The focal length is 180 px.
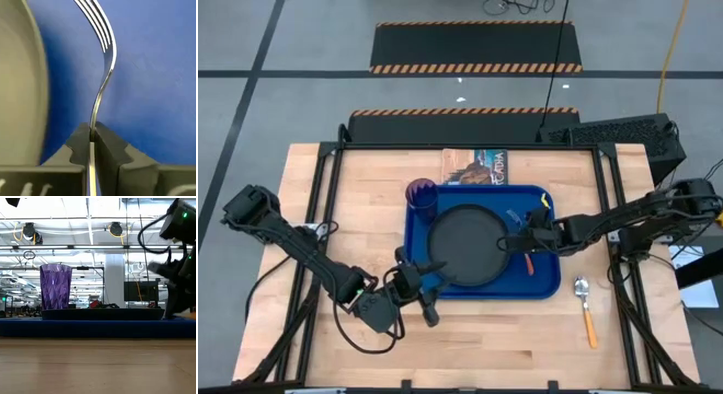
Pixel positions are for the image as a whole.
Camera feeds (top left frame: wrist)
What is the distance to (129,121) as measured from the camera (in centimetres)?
13.0

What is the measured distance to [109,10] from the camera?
140mm

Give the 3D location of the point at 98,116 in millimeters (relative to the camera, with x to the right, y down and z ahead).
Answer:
(0, 14, 134)

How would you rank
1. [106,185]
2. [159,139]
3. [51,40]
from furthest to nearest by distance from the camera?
1. [51,40]
2. [159,139]
3. [106,185]

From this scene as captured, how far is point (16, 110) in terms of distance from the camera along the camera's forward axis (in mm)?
135

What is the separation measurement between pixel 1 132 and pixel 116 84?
10.0 centimetres

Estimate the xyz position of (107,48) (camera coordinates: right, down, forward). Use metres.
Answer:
(0.006, -0.037, 0.132)

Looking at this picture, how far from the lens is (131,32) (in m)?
0.135

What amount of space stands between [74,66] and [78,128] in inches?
2.50

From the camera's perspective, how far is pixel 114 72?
0.135m

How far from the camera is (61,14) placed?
149mm

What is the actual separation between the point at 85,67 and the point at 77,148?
0.084 meters

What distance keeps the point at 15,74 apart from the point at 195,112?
0.135 meters

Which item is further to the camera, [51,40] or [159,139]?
[51,40]

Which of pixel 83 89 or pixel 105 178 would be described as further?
pixel 83 89

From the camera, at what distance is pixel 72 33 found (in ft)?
0.475

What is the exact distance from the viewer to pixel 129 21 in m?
0.136

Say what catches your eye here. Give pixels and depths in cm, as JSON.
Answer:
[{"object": "fork", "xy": [114, 53], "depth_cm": 12.6}]
